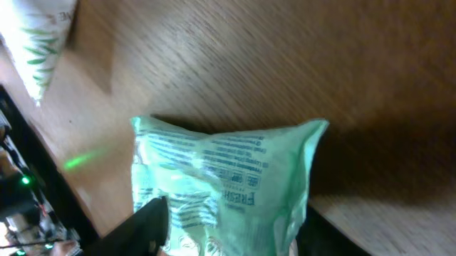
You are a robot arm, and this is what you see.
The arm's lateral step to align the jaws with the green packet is 0.002 meters to the right.
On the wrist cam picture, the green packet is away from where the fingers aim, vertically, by 0.016 meters up.
